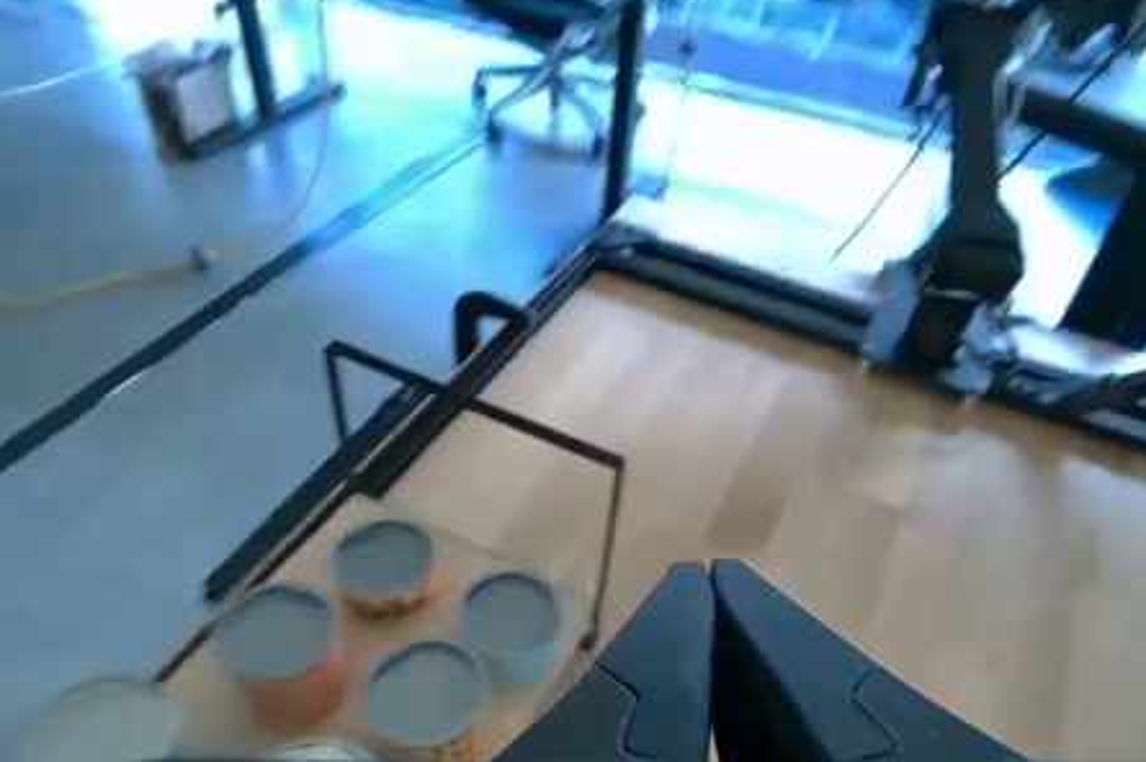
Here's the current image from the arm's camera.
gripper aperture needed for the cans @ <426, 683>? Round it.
Around 6 cm across.
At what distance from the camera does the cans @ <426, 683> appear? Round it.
I'd estimate 44 cm.
